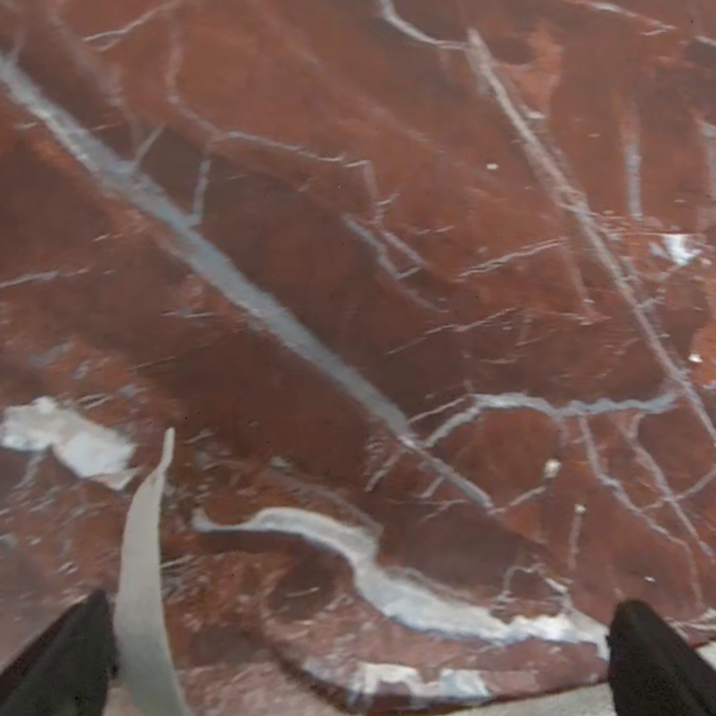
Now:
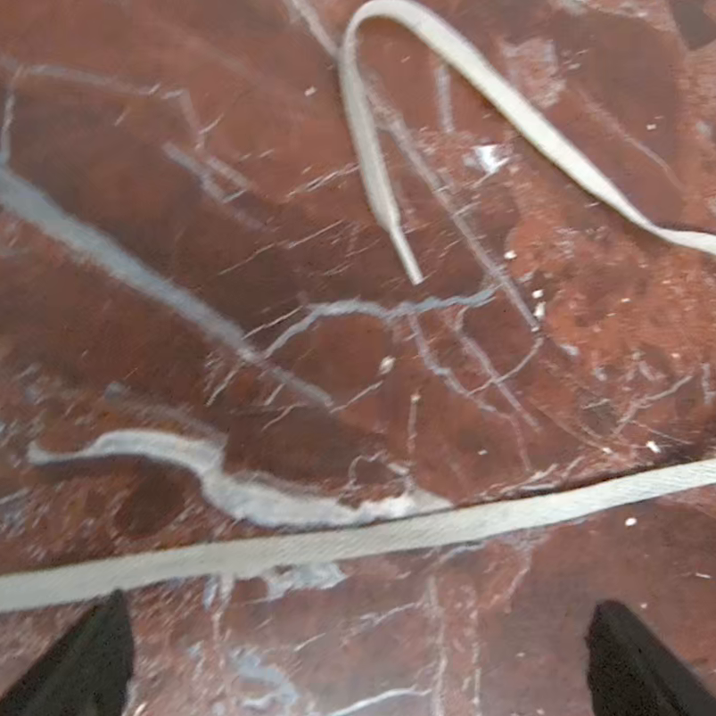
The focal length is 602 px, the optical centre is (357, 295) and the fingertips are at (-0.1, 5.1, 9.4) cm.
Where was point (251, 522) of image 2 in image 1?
[400, 622]
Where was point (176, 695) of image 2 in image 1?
out of view
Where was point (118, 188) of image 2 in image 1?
[297, 257]
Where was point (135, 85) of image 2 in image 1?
[321, 153]
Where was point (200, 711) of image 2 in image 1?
out of view
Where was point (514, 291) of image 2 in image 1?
[697, 399]
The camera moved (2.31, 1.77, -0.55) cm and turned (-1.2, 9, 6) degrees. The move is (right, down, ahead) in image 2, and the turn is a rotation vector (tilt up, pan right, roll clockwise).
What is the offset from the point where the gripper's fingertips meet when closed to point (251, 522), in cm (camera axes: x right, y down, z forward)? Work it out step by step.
Same point in image 1: (400, 622)
Lens distortion: small
With the camera's turn undone = (400, 622) rotated by (1.2, -9, -6) degrees = (338, 604)
Parallax in x = 338 - 251 = 87 px
Pixels from centre = 338 - 357 = -19 px
Depth = (focal length · move right - pixels from centre · move ahead) / parallax = (602 · 2.31 - (-19) · (-0.55)) / 87 = (1390.62 - 10.45) / 87 = 1380.17 / 87 = 15.9 cm
Right of the camera ≈ -2.8 cm
Down from the camera ≈ 5.6 cm
From the fingertips = (right, down, depth) - fingertips = (-2.8, 5.6, 15.9) - (-0.1, 5.1, 9.4) = (-2.7, 0.5, 6.5) cm
Is that point where the fingertips would close? no
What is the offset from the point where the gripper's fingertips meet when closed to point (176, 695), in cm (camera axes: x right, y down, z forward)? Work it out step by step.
Same point in image 1: out of view, so can't triangulate
Depth by eye ≈ 14.7 cm
Right of the camera ≈ -4.4 cm
Down from the camera ≈ 9.1 cm
From the fingertips = (right, down, depth) - fingertips = (-4.4, 9.1, 14.7) - (-0.1, 5.1, 9.4) = (-4.3, 4.0, 5.3) cm
Is that point where the fingertips would close? no
